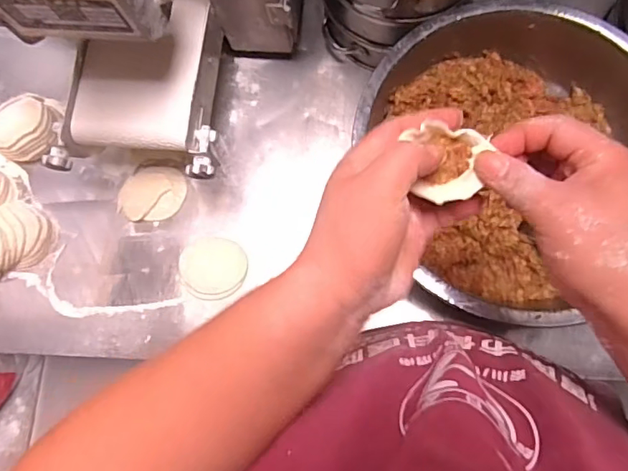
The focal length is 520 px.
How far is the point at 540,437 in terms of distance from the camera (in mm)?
278

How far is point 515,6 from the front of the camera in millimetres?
537

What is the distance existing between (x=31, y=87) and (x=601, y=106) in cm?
74.5

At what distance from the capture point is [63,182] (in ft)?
2.271

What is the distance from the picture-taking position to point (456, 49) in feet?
1.956

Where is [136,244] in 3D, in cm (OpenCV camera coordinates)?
(-21.5, 0.7, 65.7)

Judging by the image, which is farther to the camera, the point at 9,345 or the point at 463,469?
the point at 9,345

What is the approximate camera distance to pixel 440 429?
0.213m

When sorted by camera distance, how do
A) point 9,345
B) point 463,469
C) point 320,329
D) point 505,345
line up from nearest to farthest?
point 463,469 < point 320,329 < point 505,345 < point 9,345

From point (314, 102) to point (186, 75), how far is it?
0.175 meters

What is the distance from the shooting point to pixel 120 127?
586mm

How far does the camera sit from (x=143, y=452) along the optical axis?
292mm

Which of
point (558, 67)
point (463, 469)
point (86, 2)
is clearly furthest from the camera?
point (558, 67)

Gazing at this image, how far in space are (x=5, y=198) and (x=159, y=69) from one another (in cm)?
26.5

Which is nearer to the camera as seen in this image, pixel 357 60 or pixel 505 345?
pixel 505 345

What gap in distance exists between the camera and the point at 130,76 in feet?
1.916

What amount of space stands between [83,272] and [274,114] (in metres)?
0.302

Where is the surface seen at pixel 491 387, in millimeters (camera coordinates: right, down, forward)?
(108, 90, 322)

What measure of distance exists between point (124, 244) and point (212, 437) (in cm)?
42.0

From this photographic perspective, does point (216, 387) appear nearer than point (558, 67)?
Yes

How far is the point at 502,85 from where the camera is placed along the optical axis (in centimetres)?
58.7

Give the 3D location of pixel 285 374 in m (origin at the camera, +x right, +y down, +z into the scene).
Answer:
(-0.014, 0.071, 0.287)

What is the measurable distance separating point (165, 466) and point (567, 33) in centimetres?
56.9
